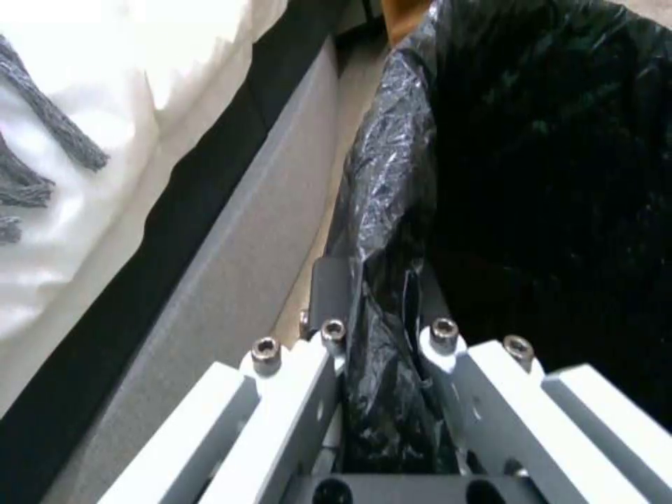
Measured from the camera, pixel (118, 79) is 29.9 centimetres away.
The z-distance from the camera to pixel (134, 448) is 37.7 centimetres.
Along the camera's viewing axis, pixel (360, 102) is 105.9 centimetres out.
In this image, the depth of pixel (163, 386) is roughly 40.8 centimetres.
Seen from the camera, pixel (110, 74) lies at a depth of 29.2 centimetres.
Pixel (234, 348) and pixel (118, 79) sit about 31.0 centimetres from each other.
